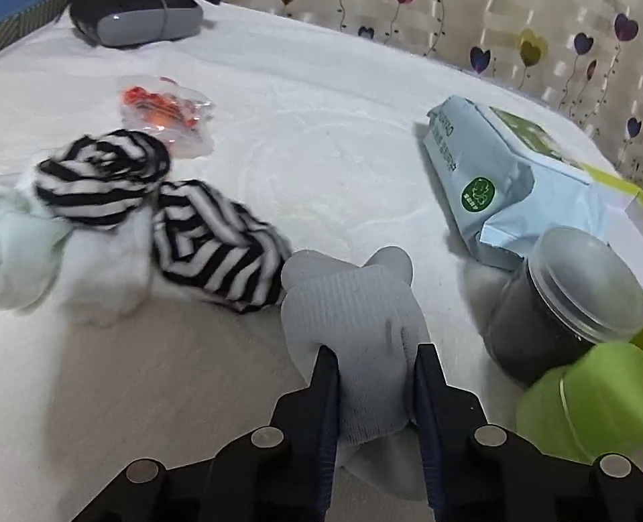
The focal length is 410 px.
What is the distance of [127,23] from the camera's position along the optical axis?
31.6 centimetres

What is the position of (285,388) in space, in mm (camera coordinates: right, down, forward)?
(-15, 51, 159)

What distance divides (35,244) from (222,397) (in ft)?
0.313

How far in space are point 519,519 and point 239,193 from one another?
0.700 feet

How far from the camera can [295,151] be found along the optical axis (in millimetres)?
276

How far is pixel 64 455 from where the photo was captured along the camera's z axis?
0.116 metres

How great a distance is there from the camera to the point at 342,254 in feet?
0.716

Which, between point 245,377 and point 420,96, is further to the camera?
point 420,96

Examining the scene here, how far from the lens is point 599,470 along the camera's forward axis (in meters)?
0.058

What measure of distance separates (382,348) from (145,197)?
0.124 metres

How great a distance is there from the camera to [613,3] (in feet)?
1.796

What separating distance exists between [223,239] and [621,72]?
0.954m

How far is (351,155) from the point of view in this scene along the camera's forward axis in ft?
0.945

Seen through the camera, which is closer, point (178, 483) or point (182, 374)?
point (178, 483)

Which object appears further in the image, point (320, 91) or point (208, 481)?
point (320, 91)

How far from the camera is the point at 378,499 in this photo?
0.134 meters

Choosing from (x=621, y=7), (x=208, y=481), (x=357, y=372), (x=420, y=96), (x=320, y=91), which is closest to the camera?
(x=208, y=481)

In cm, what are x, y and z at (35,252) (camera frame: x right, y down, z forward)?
(-11.3, -0.3, 13.5)

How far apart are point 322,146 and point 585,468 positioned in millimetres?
261

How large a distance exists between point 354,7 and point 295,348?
653 millimetres

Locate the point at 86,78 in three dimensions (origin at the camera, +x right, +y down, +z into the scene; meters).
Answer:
(-0.205, -0.150, 0.285)

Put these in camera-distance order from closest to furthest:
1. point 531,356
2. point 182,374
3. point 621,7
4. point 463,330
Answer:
point 182,374
point 531,356
point 463,330
point 621,7

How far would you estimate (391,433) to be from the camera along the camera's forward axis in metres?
0.112
